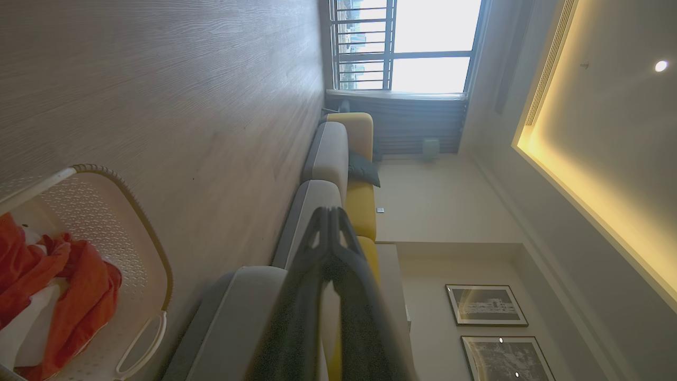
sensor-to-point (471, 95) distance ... 11.3ft
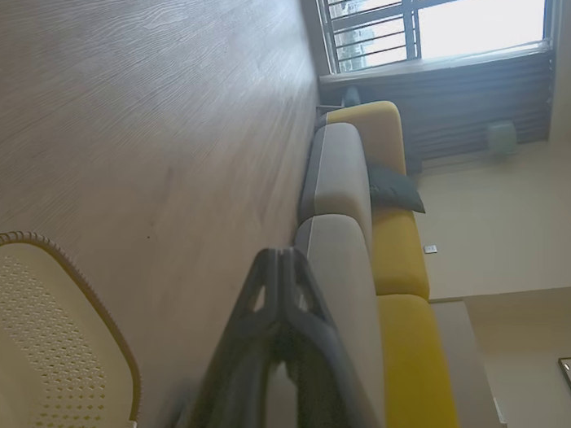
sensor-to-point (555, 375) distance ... 7.4ft
